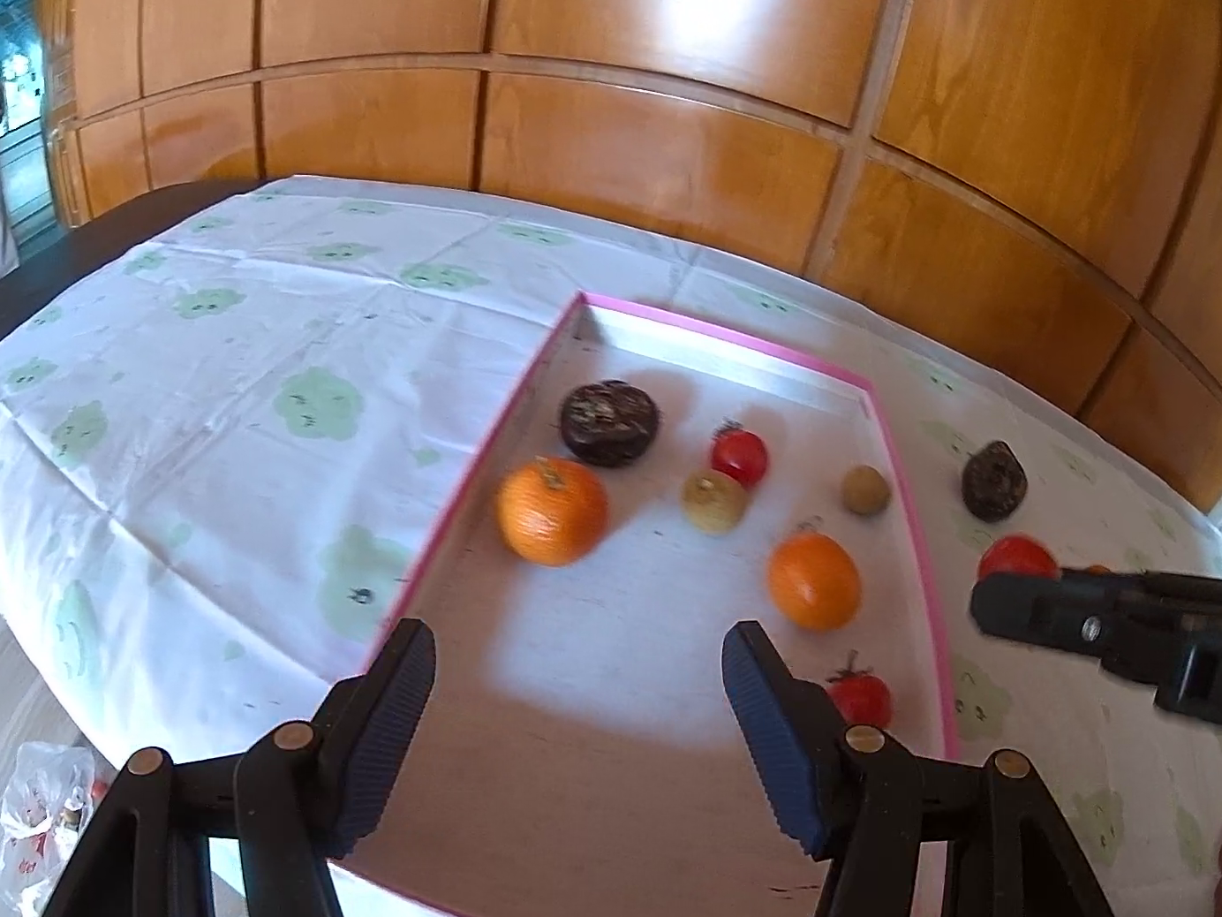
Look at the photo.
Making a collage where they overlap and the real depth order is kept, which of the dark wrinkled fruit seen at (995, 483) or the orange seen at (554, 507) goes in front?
The orange
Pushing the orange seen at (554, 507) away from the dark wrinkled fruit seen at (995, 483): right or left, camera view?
Left
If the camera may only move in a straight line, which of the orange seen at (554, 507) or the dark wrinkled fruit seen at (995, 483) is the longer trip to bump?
The dark wrinkled fruit
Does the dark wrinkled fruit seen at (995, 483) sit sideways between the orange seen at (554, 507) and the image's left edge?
No
